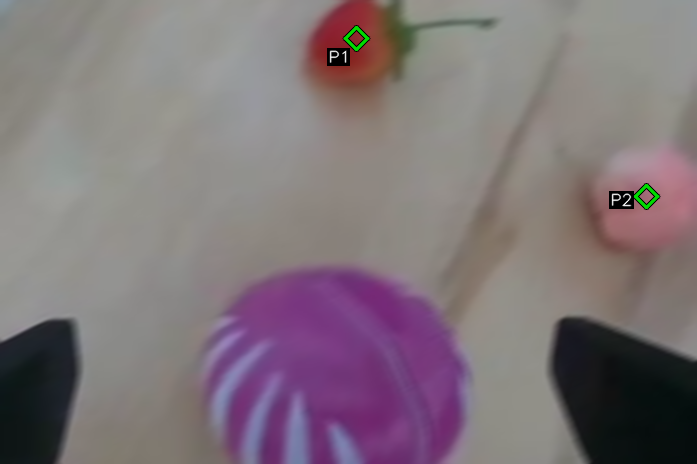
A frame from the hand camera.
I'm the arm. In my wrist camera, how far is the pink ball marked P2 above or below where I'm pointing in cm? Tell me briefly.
0.4 centimetres up in the tool frame.
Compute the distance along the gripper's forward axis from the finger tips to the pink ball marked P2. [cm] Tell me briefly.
About 7.8 centimetres, forward only.
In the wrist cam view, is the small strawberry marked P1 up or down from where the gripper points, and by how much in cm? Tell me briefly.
Estimate: 4.3 centimetres up.
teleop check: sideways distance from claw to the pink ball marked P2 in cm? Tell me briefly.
Should be 9.4 centimetres to the right.
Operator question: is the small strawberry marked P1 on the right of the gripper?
Yes
